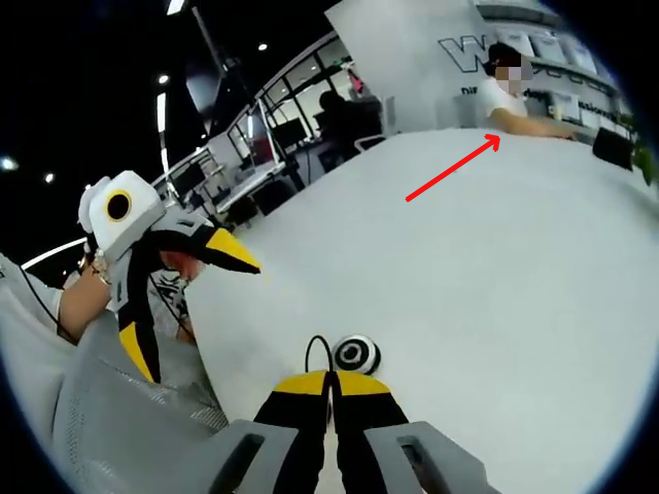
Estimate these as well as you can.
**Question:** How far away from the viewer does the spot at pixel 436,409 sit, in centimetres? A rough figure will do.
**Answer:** From the lens, the spot at pixel 436,409 is about 12 centimetres away.

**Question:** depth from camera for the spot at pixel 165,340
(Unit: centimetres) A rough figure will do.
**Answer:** The camera is separated from the spot at pixel 165,340 by 27 centimetres.

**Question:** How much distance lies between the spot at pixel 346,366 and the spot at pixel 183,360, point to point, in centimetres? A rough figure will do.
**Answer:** In the real scene, the spot at pixel 346,366 and the spot at pixel 183,360 are separated by 27 centimetres, point to point.

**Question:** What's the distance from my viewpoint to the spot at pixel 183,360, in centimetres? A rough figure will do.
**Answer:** The spot at pixel 183,360 sits 26 centimetres from the camera.

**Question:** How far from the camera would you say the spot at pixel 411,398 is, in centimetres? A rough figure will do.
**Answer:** The image puts the spot at pixel 411,398 at a depth of 14 centimetres.

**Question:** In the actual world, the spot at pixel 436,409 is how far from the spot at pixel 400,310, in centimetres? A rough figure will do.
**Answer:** From the spot at pixel 436,409 to the spot at pixel 400,310 it is 11 centimetres.

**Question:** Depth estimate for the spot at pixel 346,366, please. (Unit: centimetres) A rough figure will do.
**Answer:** In this image, the depth of the spot at pixel 346,366 is roughly 17 centimetres.

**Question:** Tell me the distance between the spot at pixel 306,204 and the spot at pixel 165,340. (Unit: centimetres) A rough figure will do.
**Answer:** The spot at pixel 306,204 and the spot at pixel 165,340 sit about 47 centimetres from each other.

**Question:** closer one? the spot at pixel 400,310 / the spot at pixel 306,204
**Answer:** Weighing the spot at pixel 400,310 against the spot at pixel 306,204 for camera distance, the nearer is the spot at pixel 400,310.

